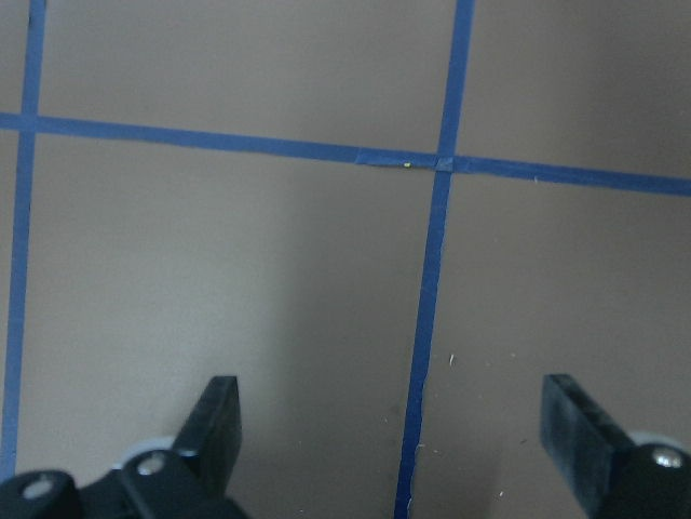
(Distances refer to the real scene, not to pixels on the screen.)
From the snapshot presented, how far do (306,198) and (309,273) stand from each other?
4.3cm

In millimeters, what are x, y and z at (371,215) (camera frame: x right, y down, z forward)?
(10, -24, 291)

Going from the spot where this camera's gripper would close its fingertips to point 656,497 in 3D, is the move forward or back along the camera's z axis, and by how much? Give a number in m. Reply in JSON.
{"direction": "back", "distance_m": 0.077}

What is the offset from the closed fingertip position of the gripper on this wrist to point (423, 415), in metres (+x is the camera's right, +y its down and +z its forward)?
(0.029, 0.054, 0.136)

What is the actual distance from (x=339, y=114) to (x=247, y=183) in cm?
6.6

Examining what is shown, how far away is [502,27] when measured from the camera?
28.4cm

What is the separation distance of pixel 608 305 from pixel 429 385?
11.3 centimetres

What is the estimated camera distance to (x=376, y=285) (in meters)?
0.293

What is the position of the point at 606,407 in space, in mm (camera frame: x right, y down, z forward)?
(146, 87, 293)

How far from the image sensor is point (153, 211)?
29.4 centimetres

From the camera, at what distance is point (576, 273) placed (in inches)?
11.40

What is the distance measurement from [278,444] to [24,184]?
214mm

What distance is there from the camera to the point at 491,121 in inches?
11.29

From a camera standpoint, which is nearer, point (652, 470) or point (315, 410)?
point (652, 470)

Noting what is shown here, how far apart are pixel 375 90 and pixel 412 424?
0.194m

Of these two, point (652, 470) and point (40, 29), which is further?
point (40, 29)

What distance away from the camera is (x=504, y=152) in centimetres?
28.7

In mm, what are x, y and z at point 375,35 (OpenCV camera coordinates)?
(12, -126, 286)

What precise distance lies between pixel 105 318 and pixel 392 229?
0.177m

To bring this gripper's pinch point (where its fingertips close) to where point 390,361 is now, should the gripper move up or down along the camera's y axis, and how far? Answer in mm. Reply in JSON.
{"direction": "down", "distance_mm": 22}

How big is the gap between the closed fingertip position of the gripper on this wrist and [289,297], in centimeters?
14.5

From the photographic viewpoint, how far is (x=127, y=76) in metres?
0.291

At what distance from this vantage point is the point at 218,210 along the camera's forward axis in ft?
0.961

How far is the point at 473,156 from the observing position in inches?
11.33
